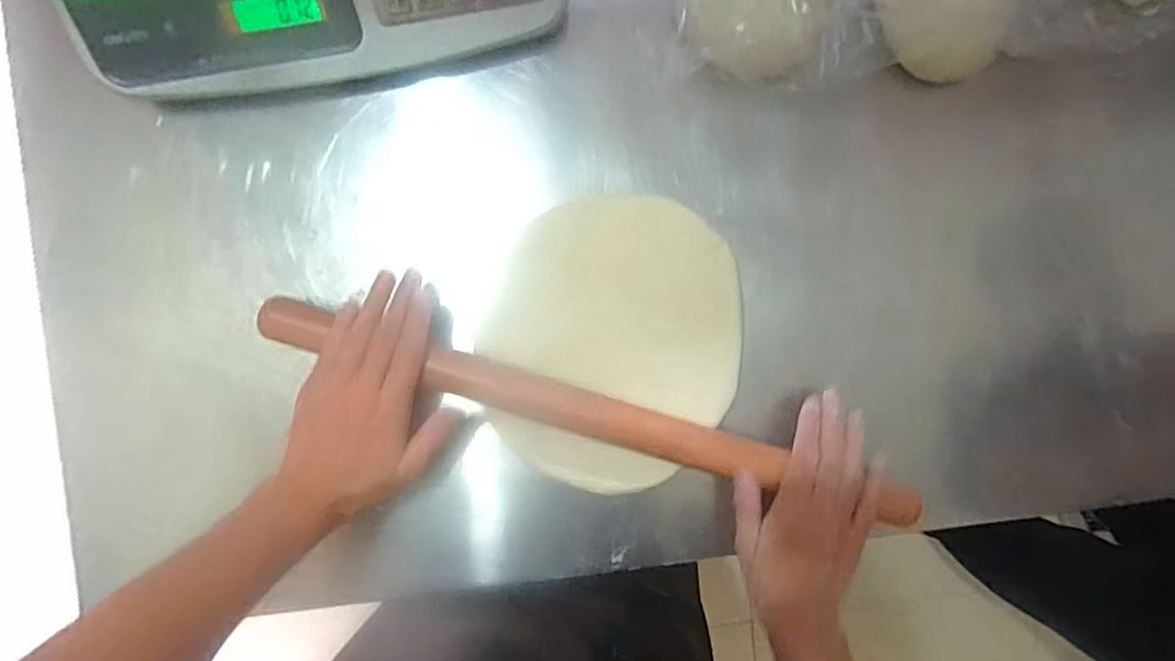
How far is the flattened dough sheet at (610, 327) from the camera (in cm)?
51.4
